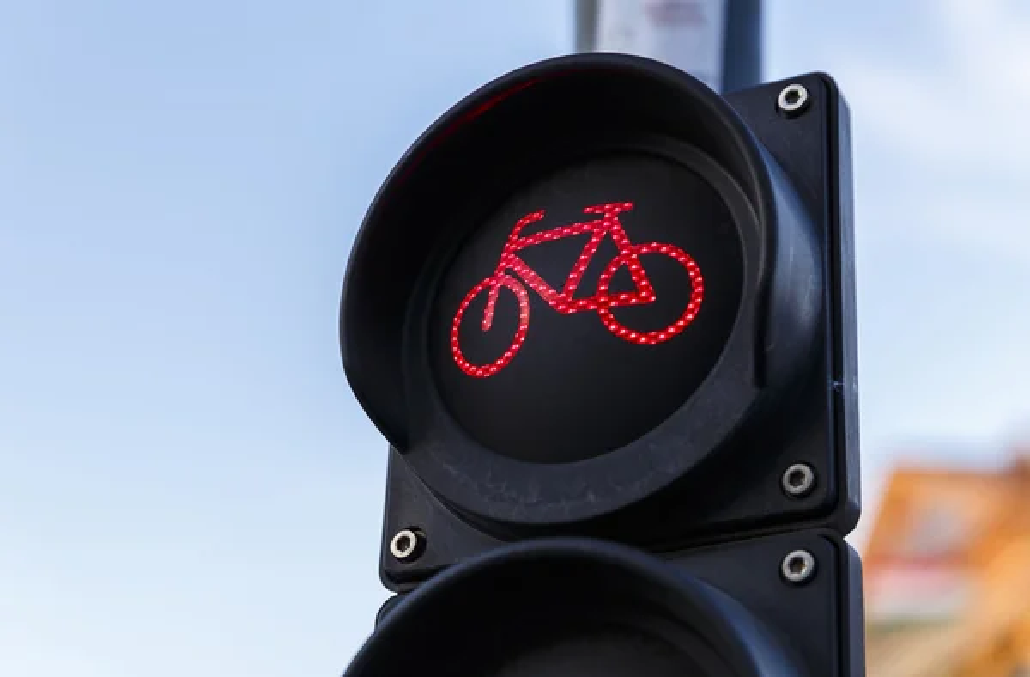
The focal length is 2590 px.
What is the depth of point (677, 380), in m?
1.406
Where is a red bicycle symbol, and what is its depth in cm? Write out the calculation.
Location: (563, 298)
Opposite edges: (459, 308), (692, 260)
Span in the image = √((692 - 459)² + (308 - 260)²) = 238 px
True span ≈ 13.6 cm
Depth = focal length × true span / span in the image = 2590 × 13.6 / 238 = 148.0 cm
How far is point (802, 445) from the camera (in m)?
1.396
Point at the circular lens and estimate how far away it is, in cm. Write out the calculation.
Location: (586, 308)
Opposite edges: (462, 425), (713, 188)
Span in the image = √((713 - 462)² + (425 - 188)²) = 345 px
True span ≈ 19.4 cm
Depth = focal length × true span / span in the image = 2590 × 19.4 / 345 = 145.6 cm
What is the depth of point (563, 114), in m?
1.525
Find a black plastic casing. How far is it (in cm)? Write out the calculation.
Location: (773, 430)
Opposite edges: (402, 590), (850, 146)
Span in the image = √((850 - 402)² + (590 - 146)²) = 631 px
True span ≈ 34.2 cm
Depth = focal length × true span / span in the image = 2590 × 34.2 / 631 = 140.4 cm
